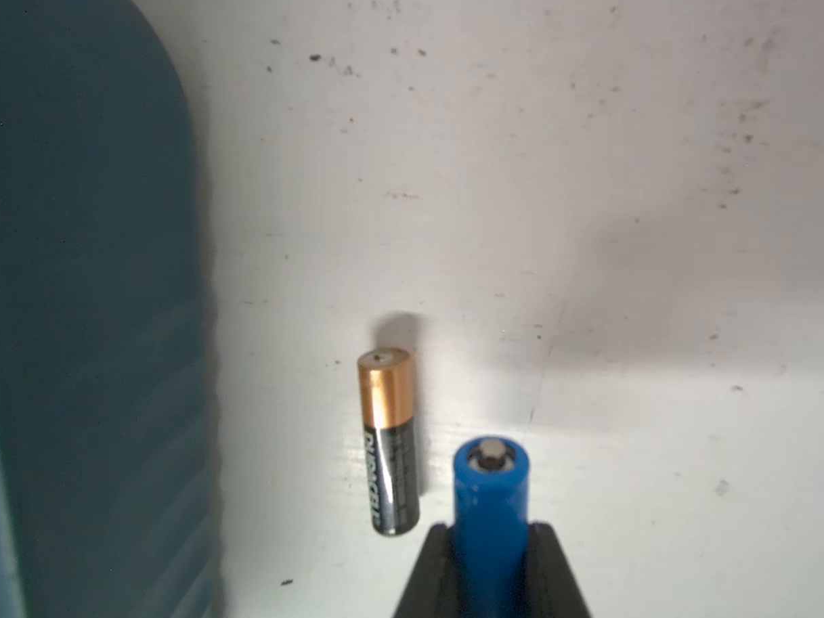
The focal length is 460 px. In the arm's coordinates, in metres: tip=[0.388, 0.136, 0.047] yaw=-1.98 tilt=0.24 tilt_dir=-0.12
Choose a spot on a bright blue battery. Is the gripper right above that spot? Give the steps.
Bright blue battery: at (491, 491)
Where the gripper would land: (479, 551)
Gap right in the image ≈ 0.003 m
Gap up in the image ≈ 0.022 m
Image right, in the arm's axes = (cos(yaw), sin(yaw)) = (cos(-1.98), sin(-1.98)) = (-0.398, -0.917)
Image up, in the arm's axes = (-sin(yaw), cos(yaw)) = (0.917, -0.398)
Move = gap right × image right + gap up × image up = 0.003 × (-0.398, -0.917) + 0.022 × (0.917, -0.398) = (0.019, -0.012) m
New position = tip + move = (0.388, 0.136) + (0.019, -0.012) = (0.407, 0.124) m
Length of the move = √(0.019² + (-0.012)²) = 0.022 m
Lined up (within 0.02 m)? 0.022 ≥ 0.02, so no
